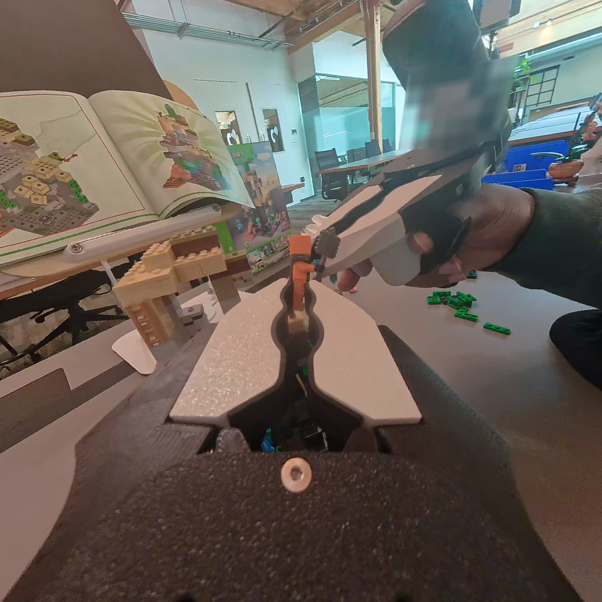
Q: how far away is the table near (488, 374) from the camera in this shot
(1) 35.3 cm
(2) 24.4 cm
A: 2
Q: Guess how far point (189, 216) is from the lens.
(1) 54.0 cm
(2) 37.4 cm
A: 2
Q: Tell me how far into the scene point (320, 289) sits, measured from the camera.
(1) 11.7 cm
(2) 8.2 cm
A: 1
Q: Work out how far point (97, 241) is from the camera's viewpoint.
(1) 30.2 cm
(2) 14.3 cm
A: 1
